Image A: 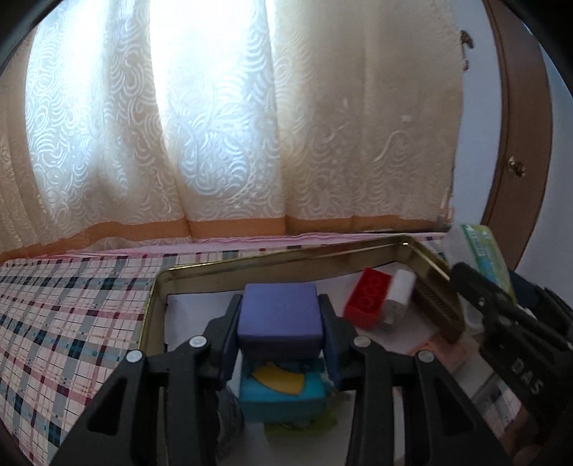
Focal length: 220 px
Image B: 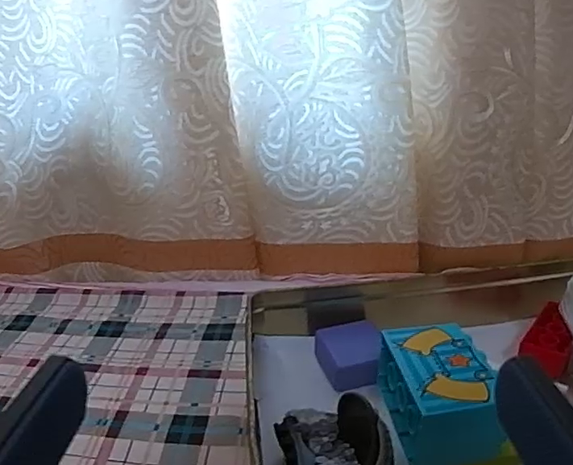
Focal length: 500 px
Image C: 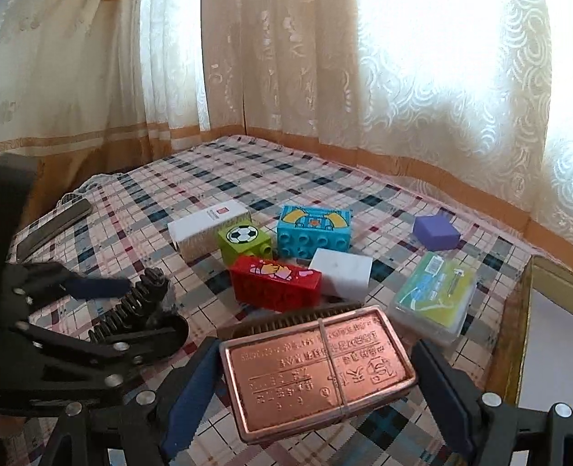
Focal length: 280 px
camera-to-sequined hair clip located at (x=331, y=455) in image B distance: 7.3 inches.
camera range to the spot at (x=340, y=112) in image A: 9.0 inches.
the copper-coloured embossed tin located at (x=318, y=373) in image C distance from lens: 3.7 inches.
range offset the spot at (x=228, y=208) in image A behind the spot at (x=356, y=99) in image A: 2.8 inches.
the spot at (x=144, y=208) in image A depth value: 10.5 inches.
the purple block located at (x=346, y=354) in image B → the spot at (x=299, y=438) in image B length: 3.2 inches.
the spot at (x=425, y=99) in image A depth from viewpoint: 8.4 inches.
